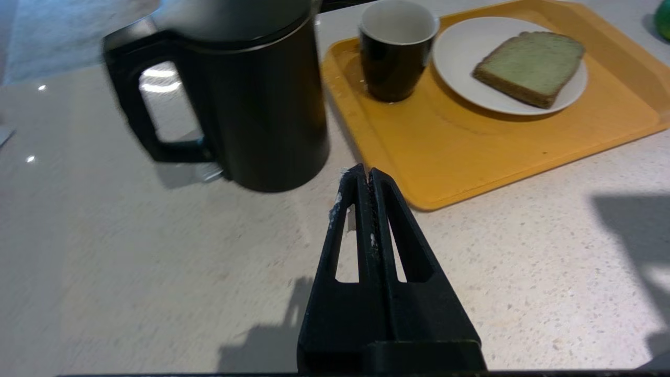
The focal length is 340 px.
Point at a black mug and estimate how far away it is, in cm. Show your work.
Position in the image: (399, 28)
Opposite edges: (360, 39), (428, 60)
Apparent size = sqrt((428 - 360)^2 + (60 - 39)^2) = 71 px
Actual size ≈ 8.1 cm
Depth = focal length * actual size / apparent size = 340 * 8.1 / 71 = 38.8 cm
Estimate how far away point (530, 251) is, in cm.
34.1
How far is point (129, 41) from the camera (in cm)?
23.0
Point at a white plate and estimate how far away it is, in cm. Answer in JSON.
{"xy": [473, 37], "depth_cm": 49.1}
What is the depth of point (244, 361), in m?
0.29
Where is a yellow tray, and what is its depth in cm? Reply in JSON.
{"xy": [454, 150], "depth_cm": 40.5}
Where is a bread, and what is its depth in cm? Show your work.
Position in the image: (529, 67)
Opposite edges: (499, 46), (568, 81)
Apparent size = sqrt((568 - 499)^2 + (81 - 46)^2) = 77 px
Actual size ≈ 9.7 cm
Depth = focal length * actual size / apparent size = 340 * 9.7 / 77 = 42.8 cm
